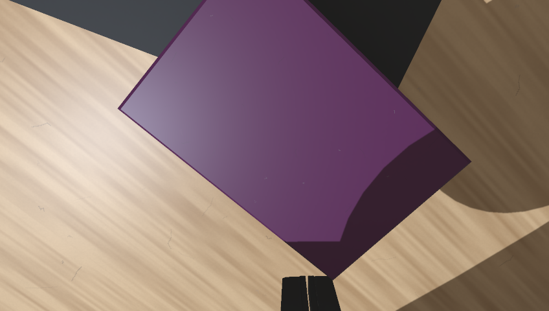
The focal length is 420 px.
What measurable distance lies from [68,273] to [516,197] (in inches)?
7.89

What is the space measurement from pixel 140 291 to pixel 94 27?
119 mm

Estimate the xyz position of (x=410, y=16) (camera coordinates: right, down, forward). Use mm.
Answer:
(49, -50, 151)

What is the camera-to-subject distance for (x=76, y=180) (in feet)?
0.58

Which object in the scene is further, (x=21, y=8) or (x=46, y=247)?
(x=46, y=247)

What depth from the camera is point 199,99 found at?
3.61 inches

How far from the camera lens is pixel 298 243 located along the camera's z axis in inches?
4.10

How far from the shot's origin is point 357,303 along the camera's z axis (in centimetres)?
19.7

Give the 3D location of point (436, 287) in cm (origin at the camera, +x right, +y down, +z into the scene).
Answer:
(7.4, 6.0, 19.3)

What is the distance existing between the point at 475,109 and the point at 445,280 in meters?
0.08

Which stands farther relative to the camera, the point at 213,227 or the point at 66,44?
the point at 213,227

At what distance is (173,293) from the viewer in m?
0.20

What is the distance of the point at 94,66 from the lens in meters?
0.16

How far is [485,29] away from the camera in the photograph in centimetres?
15.3

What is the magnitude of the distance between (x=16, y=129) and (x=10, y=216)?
0.04m

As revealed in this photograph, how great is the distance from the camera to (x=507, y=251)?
0.607 ft

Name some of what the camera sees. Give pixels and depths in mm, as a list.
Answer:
- block [293,126]: 93 mm
